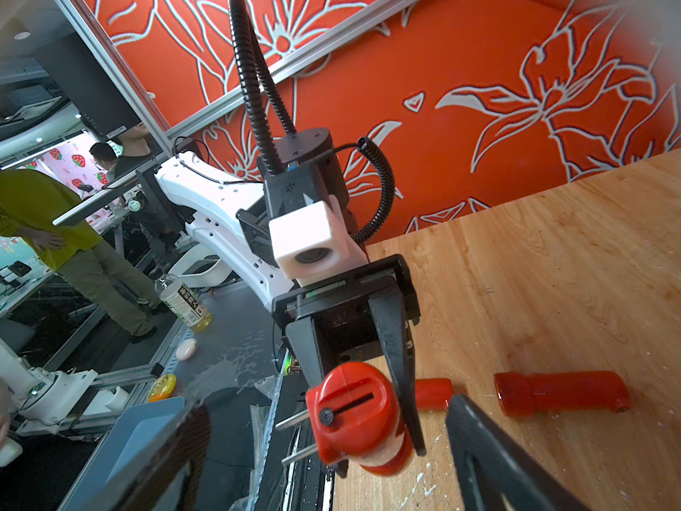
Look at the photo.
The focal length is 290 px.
The background bottle at pixel (x=186, y=302) — depth?
A. 261 centimeters
B. 138 centimeters
C. 73 centimeters
-> C. 73 centimeters
How far from the camera would you say point (x=577, y=150) is?
A. 64 centimeters
B. 30 centimeters
-> A. 64 centimeters
Do you think point (x=243, y=159) or point (x=288, y=268) is closer to the camera?
A. point (x=243, y=159)
B. point (x=288, y=268)
-> B. point (x=288, y=268)
Estimate the distance between the camera and point (x=57, y=486).
A. 63 centimeters
B. 45 centimeters
-> A. 63 centimeters
What is the distance between the camera and point (x=115, y=73)?
A. 57 centimeters
B. 34 centimeters
-> A. 57 centimeters
Next, the distance between point (x=243, y=159) and point (x=313, y=317).
A. 60 centimeters
B. 29 centimeters
C. 14 centimeters
D. 7 centimeters
-> A. 60 centimeters
Could you estimate how far point (x=313, y=317) is from the camera?
A. 36 centimeters
B. 10 centimeters
C. 19 centimeters
-> C. 19 centimeters
Could you check if point (x=223, y=429) is closer to the camera than 30 centimeters?
A. Yes
B. No
-> B. No
